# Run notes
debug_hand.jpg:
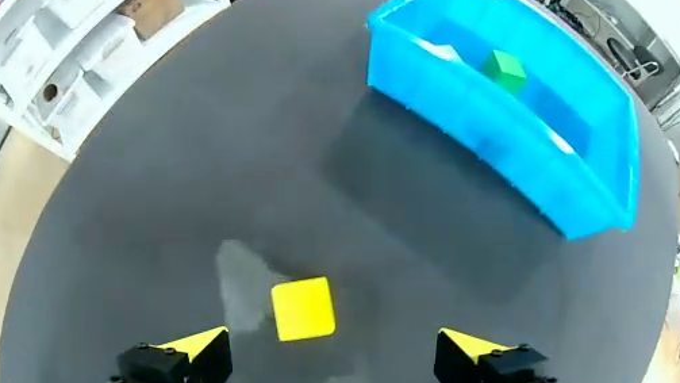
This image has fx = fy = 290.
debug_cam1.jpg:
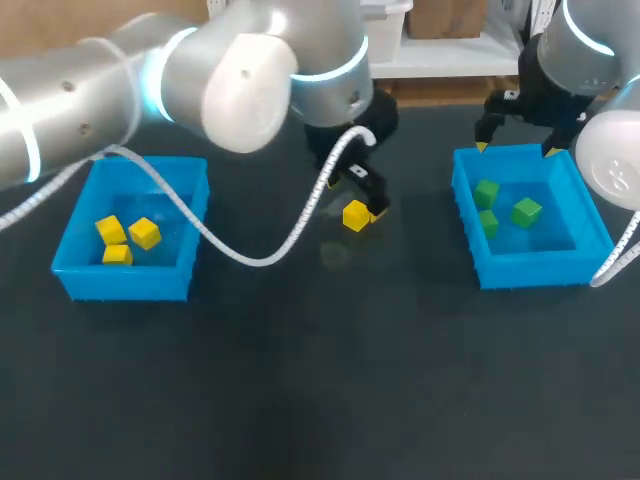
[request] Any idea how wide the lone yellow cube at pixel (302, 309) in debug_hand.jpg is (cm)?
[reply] 3.4
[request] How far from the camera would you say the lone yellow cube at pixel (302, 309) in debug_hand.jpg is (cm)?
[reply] 15.0
